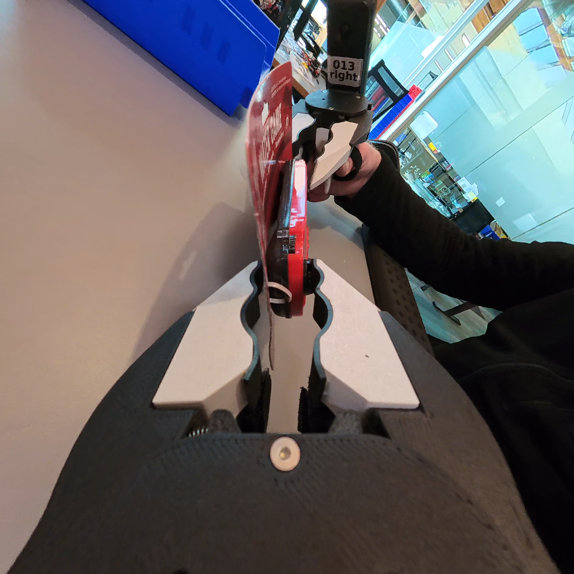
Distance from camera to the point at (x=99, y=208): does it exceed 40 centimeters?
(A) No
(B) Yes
(A)

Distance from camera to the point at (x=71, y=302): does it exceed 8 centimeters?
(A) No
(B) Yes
(B)

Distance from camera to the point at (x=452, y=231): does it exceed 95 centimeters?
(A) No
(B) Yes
(A)

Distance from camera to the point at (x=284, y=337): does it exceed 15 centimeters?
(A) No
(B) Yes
(B)

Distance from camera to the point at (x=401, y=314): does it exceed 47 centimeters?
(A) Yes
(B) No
(B)

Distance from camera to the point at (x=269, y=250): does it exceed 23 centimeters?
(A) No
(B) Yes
(A)

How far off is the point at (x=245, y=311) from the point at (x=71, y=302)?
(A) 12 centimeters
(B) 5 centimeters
(A)

